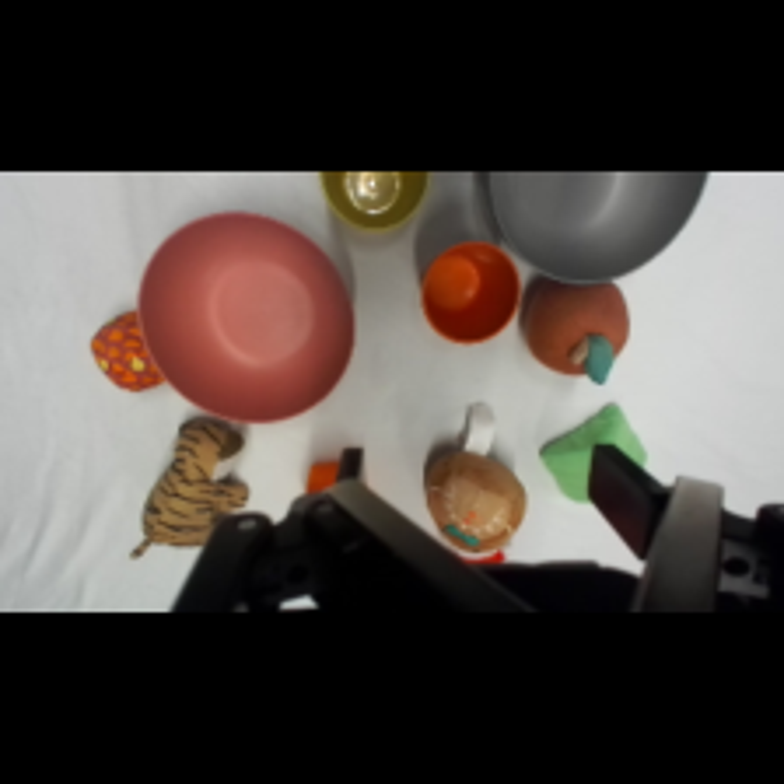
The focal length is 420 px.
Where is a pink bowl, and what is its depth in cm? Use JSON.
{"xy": [246, 316], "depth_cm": 40.4}
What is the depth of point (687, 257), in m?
0.42
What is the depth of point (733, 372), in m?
0.46
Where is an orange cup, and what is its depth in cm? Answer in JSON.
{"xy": [470, 292], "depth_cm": 41.1}
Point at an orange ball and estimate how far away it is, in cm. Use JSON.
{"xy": [575, 323], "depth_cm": 36.3}
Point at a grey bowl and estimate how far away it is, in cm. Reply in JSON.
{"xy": [596, 218], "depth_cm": 39.3}
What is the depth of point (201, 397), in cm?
37.3
